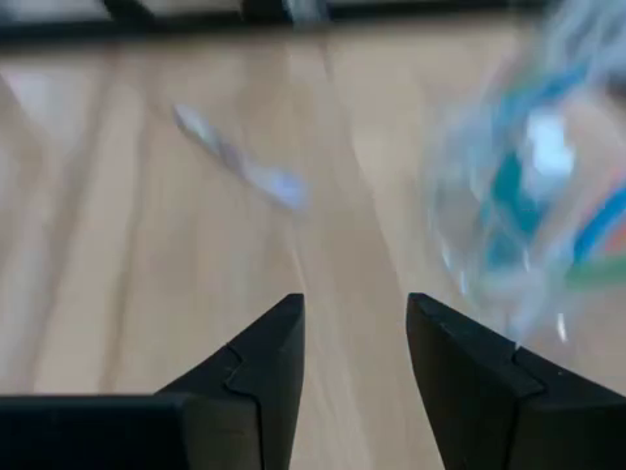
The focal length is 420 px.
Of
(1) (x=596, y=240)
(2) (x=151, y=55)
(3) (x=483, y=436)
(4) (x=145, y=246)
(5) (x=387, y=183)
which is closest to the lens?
(3) (x=483, y=436)

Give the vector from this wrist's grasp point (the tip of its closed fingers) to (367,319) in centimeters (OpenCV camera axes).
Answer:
(2.4, 3.6, 16.5)

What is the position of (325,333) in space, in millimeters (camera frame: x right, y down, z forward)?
(8, 63, 268)

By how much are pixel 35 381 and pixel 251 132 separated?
0.26 metres

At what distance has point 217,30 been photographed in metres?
0.52

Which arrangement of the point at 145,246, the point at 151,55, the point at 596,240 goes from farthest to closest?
the point at 151,55 → the point at 145,246 → the point at 596,240

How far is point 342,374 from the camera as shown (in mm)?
250

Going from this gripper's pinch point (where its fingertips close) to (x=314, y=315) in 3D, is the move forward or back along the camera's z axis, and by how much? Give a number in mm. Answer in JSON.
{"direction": "forward", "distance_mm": 167}

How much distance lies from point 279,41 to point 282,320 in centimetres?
50.9

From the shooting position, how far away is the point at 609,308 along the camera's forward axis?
0.28 meters

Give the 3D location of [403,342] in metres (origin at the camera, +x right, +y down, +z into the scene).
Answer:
(0.057, 0.067, 0.263)

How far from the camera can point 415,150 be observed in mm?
385

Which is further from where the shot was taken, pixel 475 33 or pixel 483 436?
pixel 475 33

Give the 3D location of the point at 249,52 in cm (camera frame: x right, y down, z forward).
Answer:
(-7.6, -21.8, 50.3)

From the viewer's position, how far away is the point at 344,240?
31.7cm

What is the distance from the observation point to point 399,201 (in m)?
0.34

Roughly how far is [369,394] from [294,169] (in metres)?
0.20

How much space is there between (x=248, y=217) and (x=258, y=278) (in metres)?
0.06

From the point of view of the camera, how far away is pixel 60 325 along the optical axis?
27.0 centimetres

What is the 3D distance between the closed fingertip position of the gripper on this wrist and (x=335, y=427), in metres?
0.15

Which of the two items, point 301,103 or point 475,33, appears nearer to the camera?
point 301,103

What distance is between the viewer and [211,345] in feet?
0.86

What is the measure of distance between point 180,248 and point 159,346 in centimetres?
7.8

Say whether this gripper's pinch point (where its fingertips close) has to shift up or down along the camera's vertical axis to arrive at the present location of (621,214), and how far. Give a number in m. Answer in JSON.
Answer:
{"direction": "up", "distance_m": 0.030}

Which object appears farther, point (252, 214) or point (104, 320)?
point (252, 214)

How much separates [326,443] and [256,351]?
0.18m

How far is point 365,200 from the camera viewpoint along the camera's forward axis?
34.4cm
